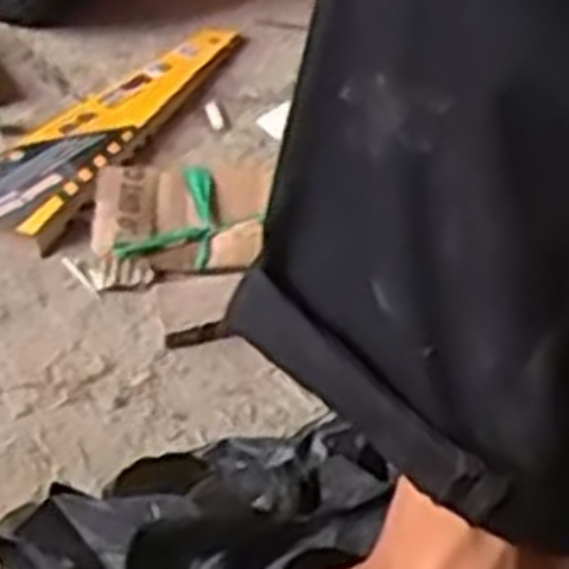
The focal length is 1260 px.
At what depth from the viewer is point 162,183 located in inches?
33.15

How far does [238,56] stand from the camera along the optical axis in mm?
1013

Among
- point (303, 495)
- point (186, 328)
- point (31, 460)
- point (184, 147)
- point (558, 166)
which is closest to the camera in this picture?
point (558, 166)

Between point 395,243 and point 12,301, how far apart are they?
0.39m

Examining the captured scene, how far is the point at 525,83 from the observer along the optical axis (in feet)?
1.33

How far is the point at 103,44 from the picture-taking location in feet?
3.32

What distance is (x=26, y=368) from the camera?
743mm

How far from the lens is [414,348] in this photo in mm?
466

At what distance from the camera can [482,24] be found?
409 millimetres

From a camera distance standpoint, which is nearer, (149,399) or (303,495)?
(303,495)

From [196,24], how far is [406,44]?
627 mm

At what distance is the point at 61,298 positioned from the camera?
0.79 m

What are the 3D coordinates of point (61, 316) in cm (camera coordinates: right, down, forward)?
(-14.0, 2.0, 78.2)

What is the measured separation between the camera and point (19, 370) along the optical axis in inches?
29.13

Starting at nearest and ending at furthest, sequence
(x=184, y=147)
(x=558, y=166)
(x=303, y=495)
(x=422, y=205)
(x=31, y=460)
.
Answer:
(x=558, y=166), (x=422, y=205), (x=303, y=495), (x=31, y=460), (x=184, y=147)

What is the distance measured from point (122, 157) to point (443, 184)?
474 millimetres

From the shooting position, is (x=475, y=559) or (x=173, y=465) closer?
(x=475, y=559)

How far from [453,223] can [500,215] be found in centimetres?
2.1

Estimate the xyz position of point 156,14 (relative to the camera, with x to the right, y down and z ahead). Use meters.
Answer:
(-0.107, -0.226, 1.049)

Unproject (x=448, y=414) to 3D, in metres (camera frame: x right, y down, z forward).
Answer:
(0.059, 0.047, 0.464)

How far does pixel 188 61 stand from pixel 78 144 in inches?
5.45

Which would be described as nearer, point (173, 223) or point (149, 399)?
point (149, 399)

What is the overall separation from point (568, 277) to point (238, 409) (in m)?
0.34
